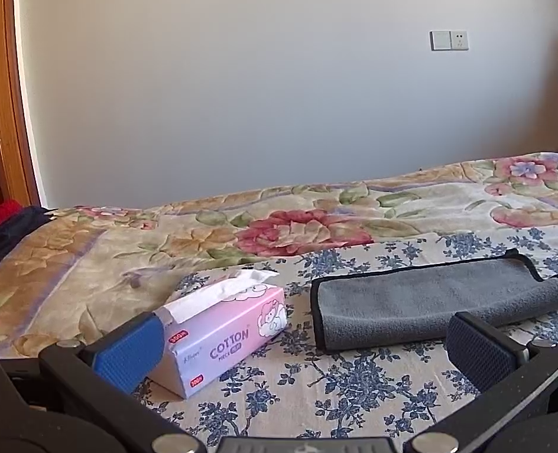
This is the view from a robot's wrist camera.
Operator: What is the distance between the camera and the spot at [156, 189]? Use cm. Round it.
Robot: Roughly 189 centimetres from the viewpoint.
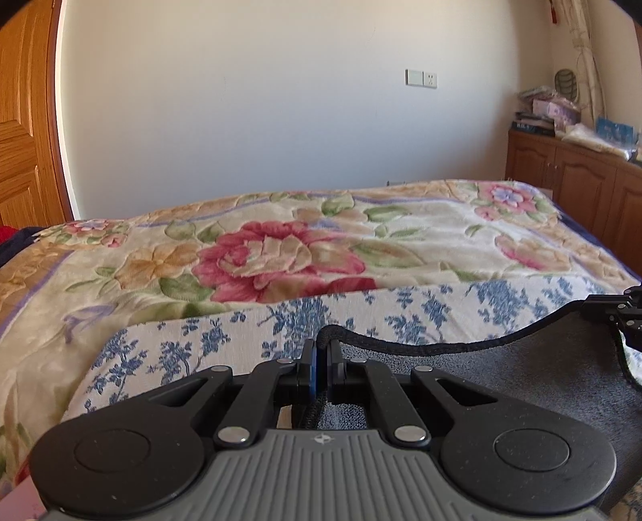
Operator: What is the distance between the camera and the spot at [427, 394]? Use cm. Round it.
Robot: Roughly 8 centimetres from the viewpoint.
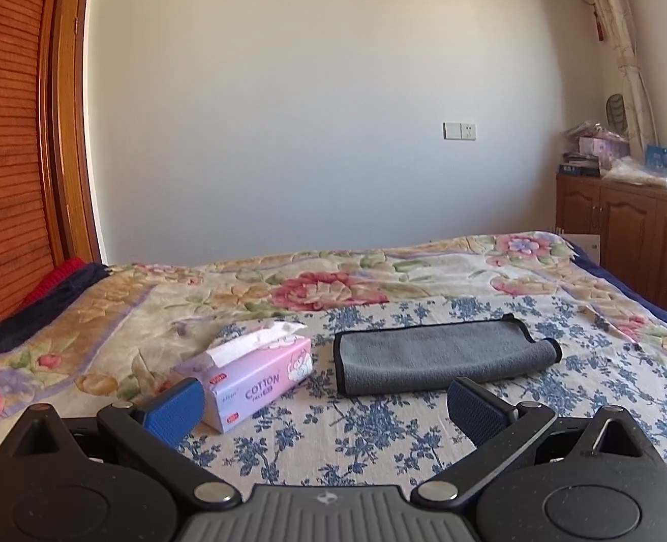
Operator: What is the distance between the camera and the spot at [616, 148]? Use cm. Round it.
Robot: Roughly 141 centimetres from the viewpoint.
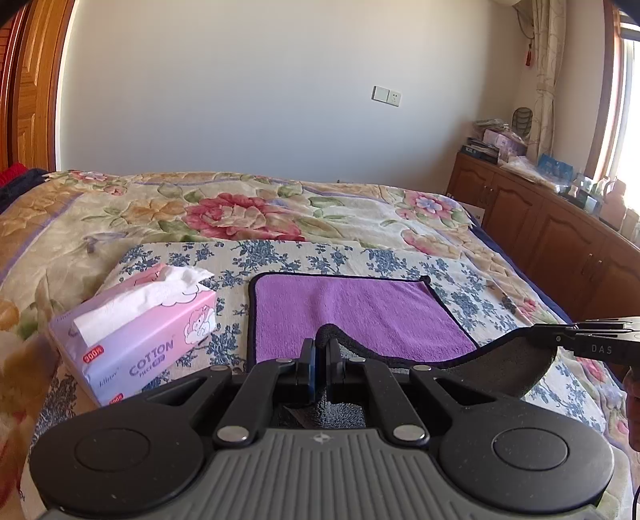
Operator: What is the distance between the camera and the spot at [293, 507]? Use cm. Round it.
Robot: Roughly 4 centimetres from the viewpoint.
